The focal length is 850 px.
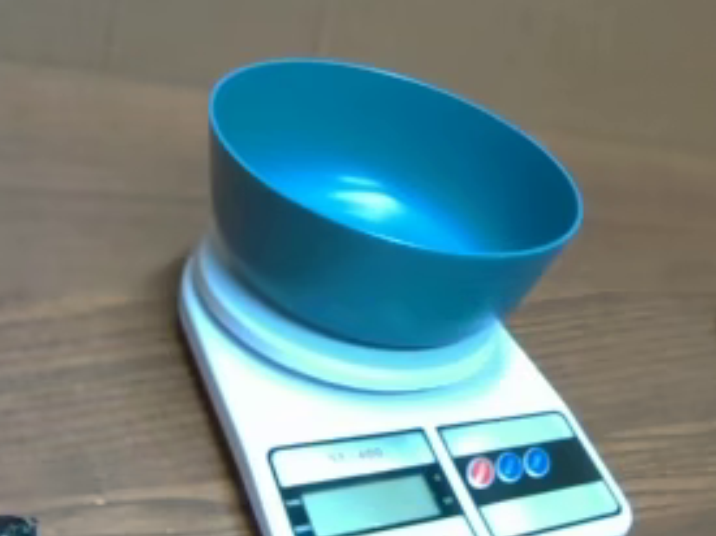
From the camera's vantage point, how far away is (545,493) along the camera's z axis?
13.23 inches

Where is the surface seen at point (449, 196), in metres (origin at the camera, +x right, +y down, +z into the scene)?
(0.049, -0.038, 0.443)

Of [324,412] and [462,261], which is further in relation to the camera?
[324,412]

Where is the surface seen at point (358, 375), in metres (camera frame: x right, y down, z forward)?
(0.001, 0.043, 0.340)

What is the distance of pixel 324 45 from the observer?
652 mm

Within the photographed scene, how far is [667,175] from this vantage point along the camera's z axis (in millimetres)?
760

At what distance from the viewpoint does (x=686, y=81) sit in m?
0.805

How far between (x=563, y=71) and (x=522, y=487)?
0.502 m

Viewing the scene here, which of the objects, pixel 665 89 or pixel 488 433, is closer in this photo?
pixel 488 433

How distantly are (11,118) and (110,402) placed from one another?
0.242 m

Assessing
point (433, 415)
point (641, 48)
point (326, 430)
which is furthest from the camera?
point (641, 48)

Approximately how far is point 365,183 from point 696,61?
0.500 m

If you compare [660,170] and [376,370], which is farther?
[660,170]

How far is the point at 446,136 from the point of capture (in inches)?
17.30

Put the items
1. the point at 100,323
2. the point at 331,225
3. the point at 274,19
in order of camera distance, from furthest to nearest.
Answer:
1. the point at 274,19
2. the point at 100,323
3. the point at 331,225

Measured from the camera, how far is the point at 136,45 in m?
0.603

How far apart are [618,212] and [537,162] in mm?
271

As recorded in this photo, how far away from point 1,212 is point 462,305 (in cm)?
24.0

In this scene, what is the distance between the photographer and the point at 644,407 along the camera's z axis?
434mm

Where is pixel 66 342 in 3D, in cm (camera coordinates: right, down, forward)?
(-11.9, 3.1, 36.7)

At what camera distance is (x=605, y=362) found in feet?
1.512

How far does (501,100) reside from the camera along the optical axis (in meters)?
0.737
